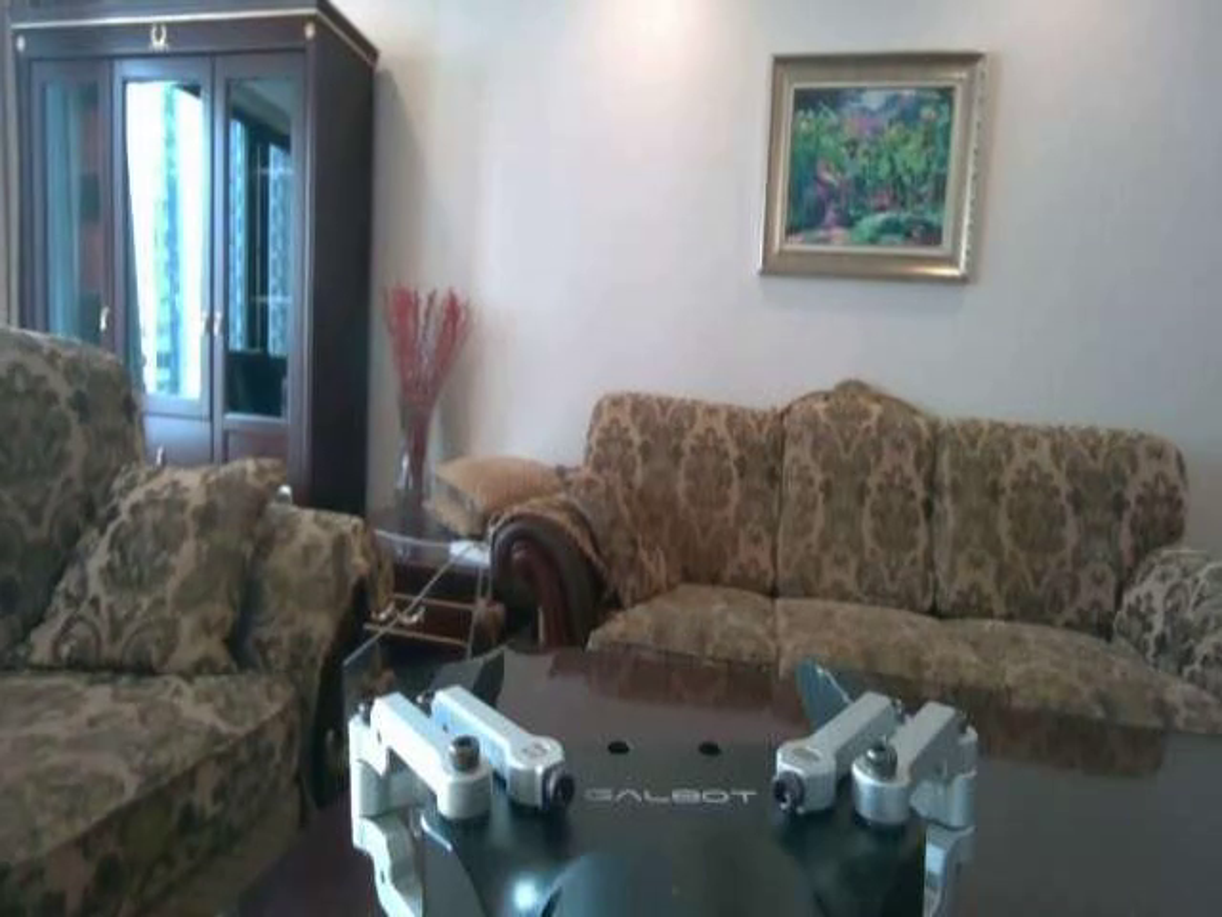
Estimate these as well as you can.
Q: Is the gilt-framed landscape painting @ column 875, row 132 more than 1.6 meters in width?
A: No.
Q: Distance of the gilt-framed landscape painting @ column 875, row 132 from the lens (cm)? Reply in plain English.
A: In this image, the depth of the gilt-framed landscape painting @ column 875, row 132 is roughly 246.0 centimeters.
